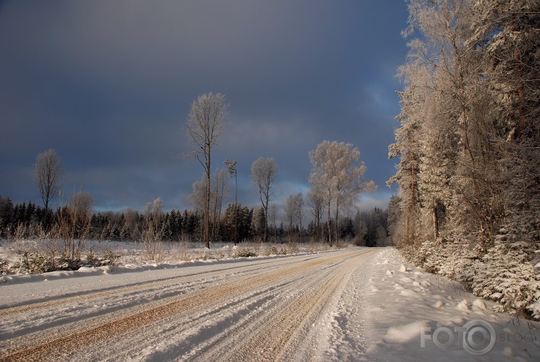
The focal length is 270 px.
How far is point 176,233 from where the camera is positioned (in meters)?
60.6

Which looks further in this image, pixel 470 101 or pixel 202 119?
pixel 202 119

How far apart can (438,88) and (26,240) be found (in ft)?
50.5

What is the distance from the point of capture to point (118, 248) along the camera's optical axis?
18.5 metres

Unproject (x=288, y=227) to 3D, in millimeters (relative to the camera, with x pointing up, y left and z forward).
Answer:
(-12263, -4747, 71312)

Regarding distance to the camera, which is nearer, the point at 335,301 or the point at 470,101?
the point at 335,301

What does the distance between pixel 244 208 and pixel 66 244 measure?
5764 centimetres

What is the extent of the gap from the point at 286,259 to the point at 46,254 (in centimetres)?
1045

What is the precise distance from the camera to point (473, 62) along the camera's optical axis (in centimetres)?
905

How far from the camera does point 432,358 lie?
2.78 meters

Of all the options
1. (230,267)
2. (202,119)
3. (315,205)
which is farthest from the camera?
(315,205)

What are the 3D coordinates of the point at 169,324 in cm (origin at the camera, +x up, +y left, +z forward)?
(-178, 124, 337)

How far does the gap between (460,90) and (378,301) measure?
6746 millimetres

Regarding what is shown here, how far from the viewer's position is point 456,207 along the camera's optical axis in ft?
33.0

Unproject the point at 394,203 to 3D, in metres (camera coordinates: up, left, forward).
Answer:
(-5.22, -28.73, 62.78)

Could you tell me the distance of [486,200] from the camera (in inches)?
315

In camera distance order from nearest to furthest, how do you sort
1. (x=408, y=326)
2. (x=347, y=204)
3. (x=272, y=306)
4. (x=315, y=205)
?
(x=408, y=326), (x=272, y=306), (x=347, y=204), (x=315, y=205)

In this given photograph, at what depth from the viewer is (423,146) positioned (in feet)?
58.5

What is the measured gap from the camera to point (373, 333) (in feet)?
12.0

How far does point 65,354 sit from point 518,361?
4.46m

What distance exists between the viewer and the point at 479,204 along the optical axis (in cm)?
805

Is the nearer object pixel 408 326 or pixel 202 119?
pixel 408 326

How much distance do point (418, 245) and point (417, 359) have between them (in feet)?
53.5
